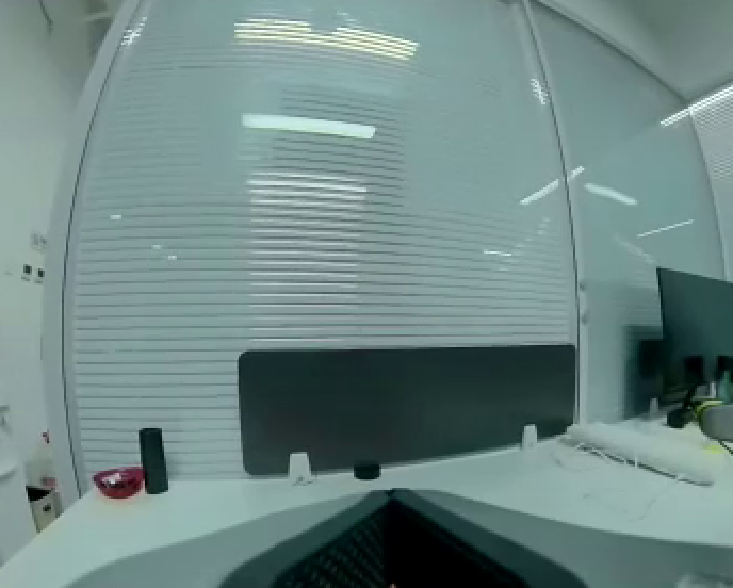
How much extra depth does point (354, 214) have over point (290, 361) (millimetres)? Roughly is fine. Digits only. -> 104
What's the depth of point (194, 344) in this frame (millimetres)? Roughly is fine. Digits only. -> 566
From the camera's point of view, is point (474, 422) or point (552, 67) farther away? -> point (552, 67)
